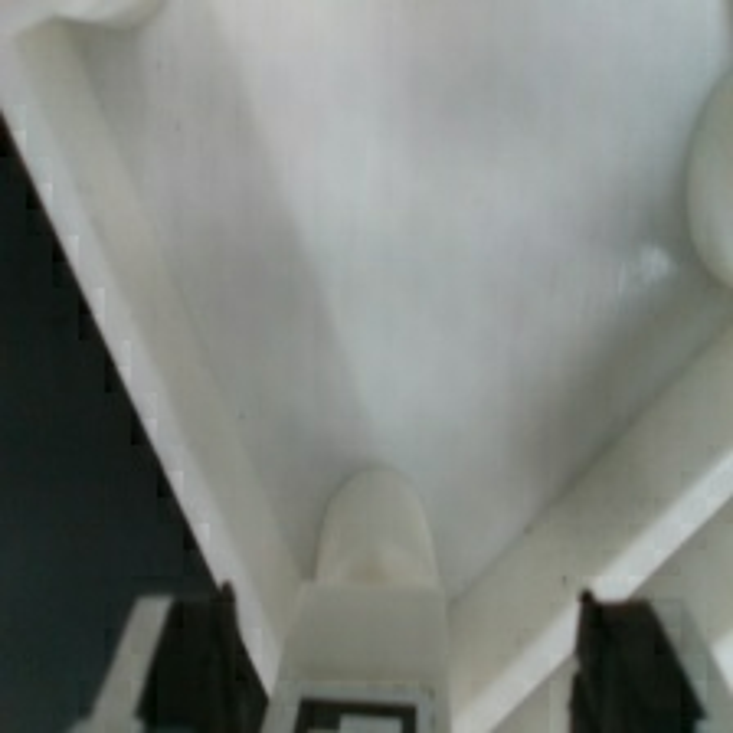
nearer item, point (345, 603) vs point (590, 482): Point (345, 603)
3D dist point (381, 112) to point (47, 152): 7.6 cm
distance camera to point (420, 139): 13.2 cm
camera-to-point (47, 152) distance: 11.4 cm
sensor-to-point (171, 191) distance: 13.1 cm
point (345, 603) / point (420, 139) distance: 7.6 cm
